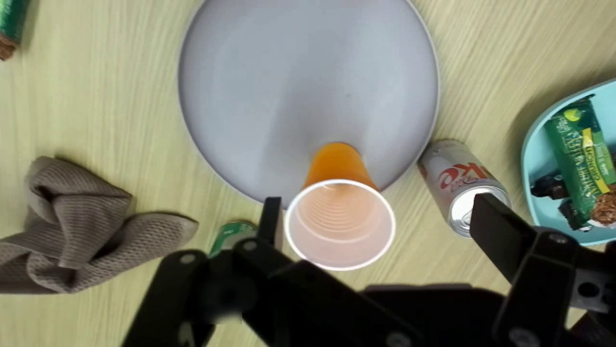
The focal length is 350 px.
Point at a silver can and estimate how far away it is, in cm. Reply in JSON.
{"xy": [458, 179], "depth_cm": 30.9}
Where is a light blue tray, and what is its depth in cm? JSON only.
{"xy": [537, 157], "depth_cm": 38.4}
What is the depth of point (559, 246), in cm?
10.7
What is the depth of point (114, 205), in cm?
42.0
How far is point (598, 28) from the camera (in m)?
0.328
